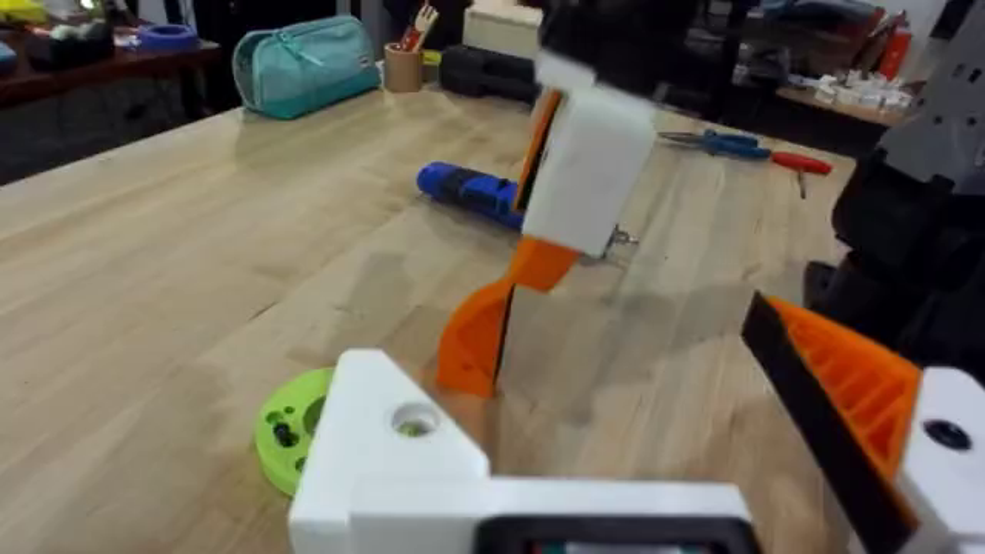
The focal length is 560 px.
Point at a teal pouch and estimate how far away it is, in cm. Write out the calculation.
Pixel: (302, 65)
Edge pixels: (233, 81), (373, 56)
Apparent size = sqrt((373 - 233)**2 + (81 - 56)**2) = 142 px
Physical size ~ 20.1 cm
Distance = focal length * physical size / apparent size = 560 * 20.1 / 142 = 79.3 cm
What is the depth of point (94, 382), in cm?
35.2
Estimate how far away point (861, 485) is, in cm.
11.3
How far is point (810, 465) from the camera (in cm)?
36.1
